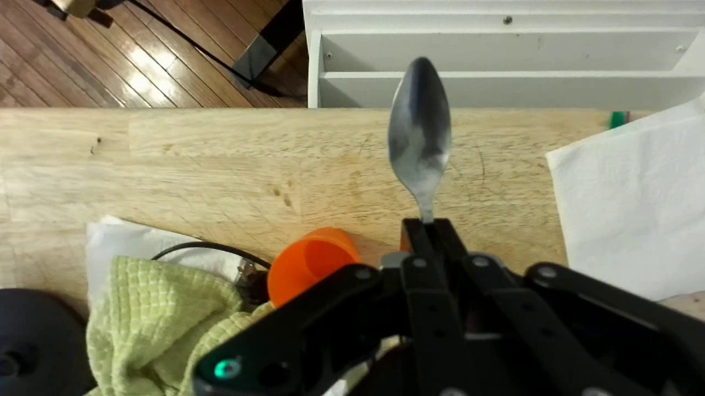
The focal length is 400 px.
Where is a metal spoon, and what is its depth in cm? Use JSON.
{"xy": [420, 126], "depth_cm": 15.2}
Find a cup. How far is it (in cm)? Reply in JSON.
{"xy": [294, 272], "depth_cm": 34.2}
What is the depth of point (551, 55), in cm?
47.2
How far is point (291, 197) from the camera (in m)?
0.388
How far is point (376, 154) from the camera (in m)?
0.375
